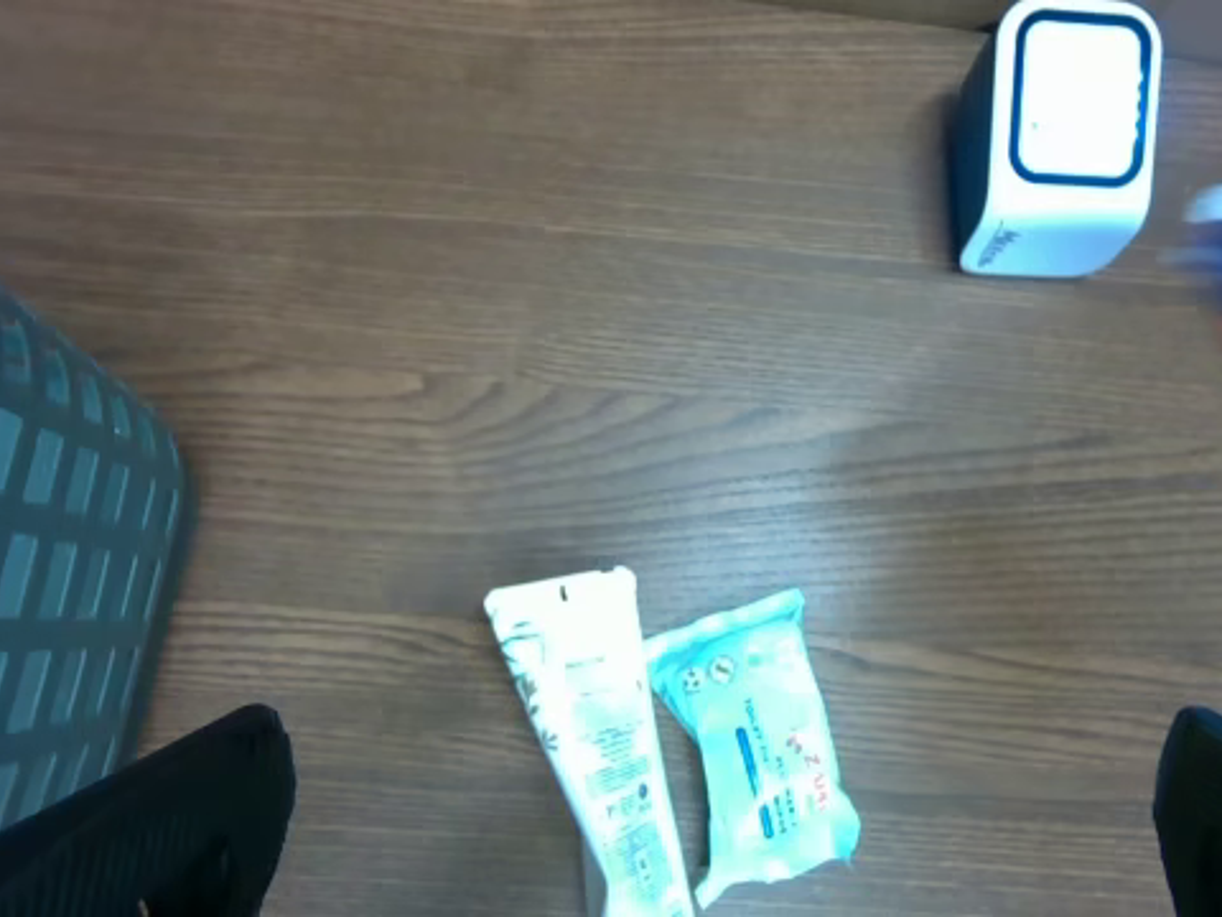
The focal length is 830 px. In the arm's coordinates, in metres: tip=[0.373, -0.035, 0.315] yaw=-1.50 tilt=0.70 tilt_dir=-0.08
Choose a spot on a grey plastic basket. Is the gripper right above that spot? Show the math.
Grey plastic basket: pixel (42, 495)
Where the gripper would land: (629, 683)
Error right in the picture ≈ -0.195 m
Error up in the picture ≈ 0.060 m
Picture right, in the arm's axes = (cos(yaw), sin(yaw)) = (cos(-1.50), sin(-1.50)) = (0.071, -0.997)
Picture up, in the arm's axes = (-sin(yaw), cos(yaw)) = (0.997, 0.071)
Move = error right · picture right + error up · picture up = -0.195 · (0.071, -0.997) + 0.060 · (0.997, 0.071) = (0.046, 0.199) m
Target = tip + move = (0.373, -0.035) + (0.046, 0.199) = (0.419, 0.164) m
Distance to move = √(0.046² + 0.199²) = 0.204 m
Lined up (within 0.02 m)? 0.204 ≥ 0.02, so no
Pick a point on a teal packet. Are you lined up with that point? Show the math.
Teal packet: pixel (734, 676)
Where the gripper would land: (629, 683)
Error right in the picture ≈ 0.049 m
Error up in the picture ≈ 0.004 m
Picture right, in the arm's axes = (cos(yaw), sin(yaw)) = (cos(-1.50), sin(-1.50)) = (0.071, -0.997)
Picture up, in the arm's axes = (-sin(yaw), cos(yaw)) = (0.997, 0.071)
Move = error right · picture right + error up · picture up = 0.049 · (0.071, -0.997) + 0.004 · (0.997, 0.071) = (0.007, -0.049) m
Target = tip + move = (0.373, -0.035) + (0.007, -0.049) = (0.380, -0.084) m
Distance to move = √(0.007² + (-0.049)²) = 0.049 m
Lined up (within 0.02 m)? 0.049 ≥ 0.02, so no
